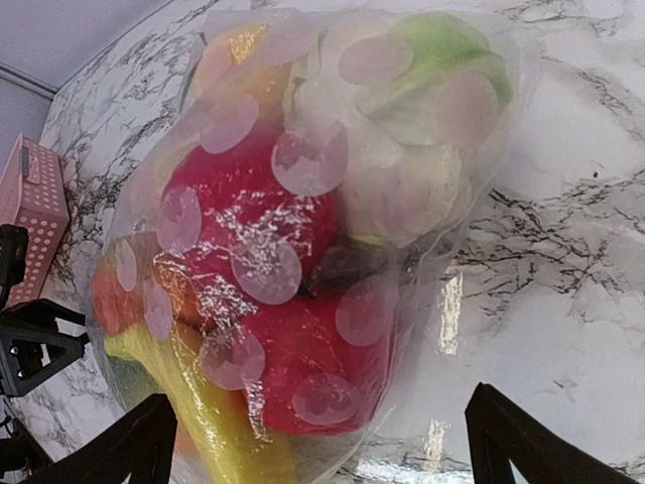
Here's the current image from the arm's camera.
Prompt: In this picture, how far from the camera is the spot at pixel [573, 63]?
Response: 15.5 cm

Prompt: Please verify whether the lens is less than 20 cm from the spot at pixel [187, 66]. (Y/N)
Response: N

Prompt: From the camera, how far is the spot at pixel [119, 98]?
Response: 39.6 cm

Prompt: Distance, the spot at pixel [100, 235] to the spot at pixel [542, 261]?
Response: 41.0 cm

